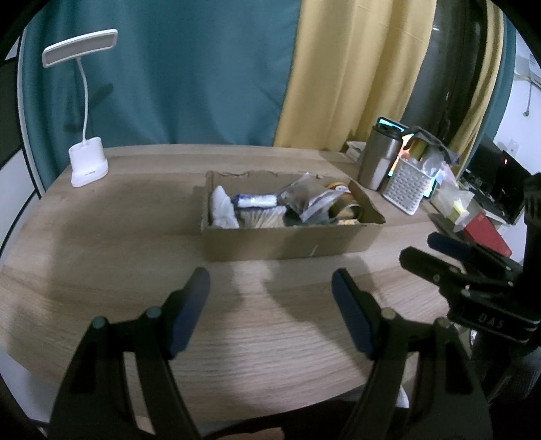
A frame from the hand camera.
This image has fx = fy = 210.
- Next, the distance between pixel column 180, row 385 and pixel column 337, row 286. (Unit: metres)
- 0.182 metres
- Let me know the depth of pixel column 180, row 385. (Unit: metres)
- 0.141 metres
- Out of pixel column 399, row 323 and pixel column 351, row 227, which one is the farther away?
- pixel column 351, row 227
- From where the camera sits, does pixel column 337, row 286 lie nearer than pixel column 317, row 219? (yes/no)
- yes
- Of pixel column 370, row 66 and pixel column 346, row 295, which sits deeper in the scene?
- pixel column 370, row 66
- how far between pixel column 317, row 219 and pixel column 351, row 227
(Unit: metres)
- 0.059 metres
